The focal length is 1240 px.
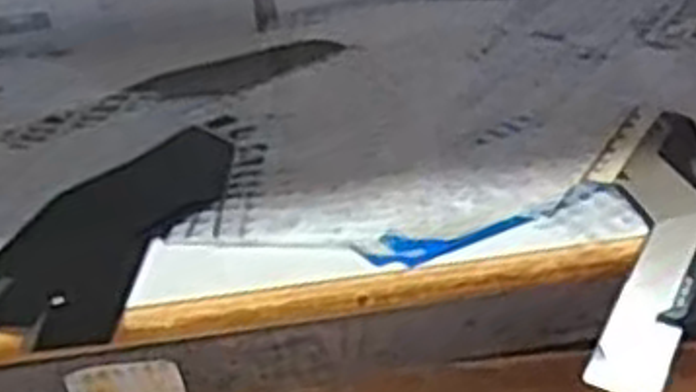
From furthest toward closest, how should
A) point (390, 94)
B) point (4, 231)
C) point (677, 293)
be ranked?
point (390, 94) > point (4, 231) > point (677, 293)

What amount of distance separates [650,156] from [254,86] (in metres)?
0.182

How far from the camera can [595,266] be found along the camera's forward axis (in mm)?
391

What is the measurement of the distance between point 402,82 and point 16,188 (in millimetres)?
158

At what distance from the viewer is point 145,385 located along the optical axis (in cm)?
40.2

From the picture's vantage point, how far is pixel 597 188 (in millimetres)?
418

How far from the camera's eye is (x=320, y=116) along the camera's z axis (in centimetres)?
49.1

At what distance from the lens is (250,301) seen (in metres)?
0.391

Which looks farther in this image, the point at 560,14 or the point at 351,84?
the point at 560,14

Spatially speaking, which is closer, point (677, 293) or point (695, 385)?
point (677, 293)

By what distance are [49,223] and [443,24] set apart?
0.214m

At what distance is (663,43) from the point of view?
533 mm

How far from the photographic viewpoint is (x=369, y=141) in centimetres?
46.4

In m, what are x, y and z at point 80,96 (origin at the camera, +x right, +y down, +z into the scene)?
(-0.116, -0.043, 0.555)

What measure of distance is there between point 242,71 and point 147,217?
5.37 inches

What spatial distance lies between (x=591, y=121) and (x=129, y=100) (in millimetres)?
202

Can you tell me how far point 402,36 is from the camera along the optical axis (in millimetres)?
569

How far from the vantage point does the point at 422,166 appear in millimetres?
444

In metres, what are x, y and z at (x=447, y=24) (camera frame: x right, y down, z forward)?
(0.047, -0.080, 0.581)

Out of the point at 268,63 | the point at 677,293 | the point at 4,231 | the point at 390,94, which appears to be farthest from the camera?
the point at 268,63

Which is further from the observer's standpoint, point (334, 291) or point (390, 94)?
point (390, 94)

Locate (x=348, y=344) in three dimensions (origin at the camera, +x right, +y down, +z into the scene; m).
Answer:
(0.000, 0.048, 0.404)

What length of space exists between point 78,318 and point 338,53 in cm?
21.2
